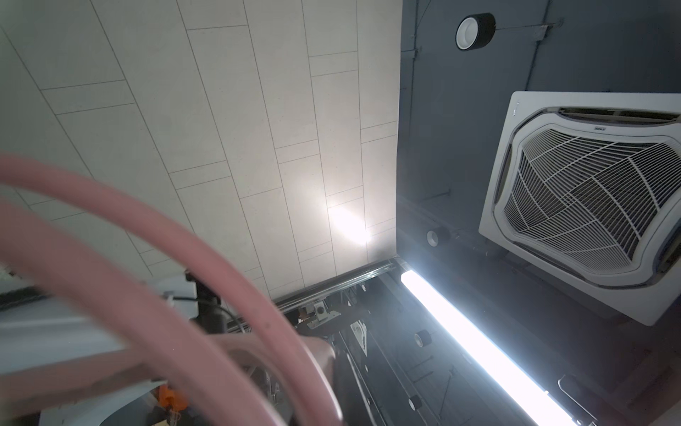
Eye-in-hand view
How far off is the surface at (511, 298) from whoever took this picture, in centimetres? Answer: Depth: 207.9 centimetres.
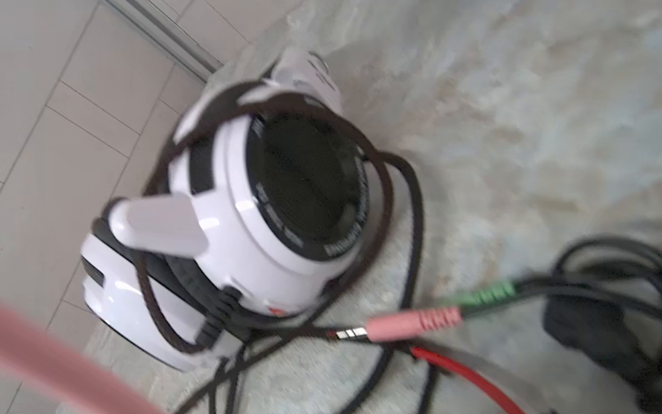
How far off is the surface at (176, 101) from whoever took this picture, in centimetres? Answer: Depth: 64.0 centimetres.
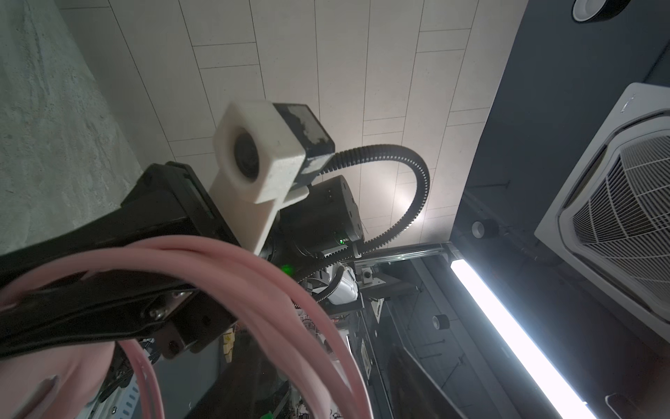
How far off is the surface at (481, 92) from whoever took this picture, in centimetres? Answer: Depth: 65.0 centimetres.
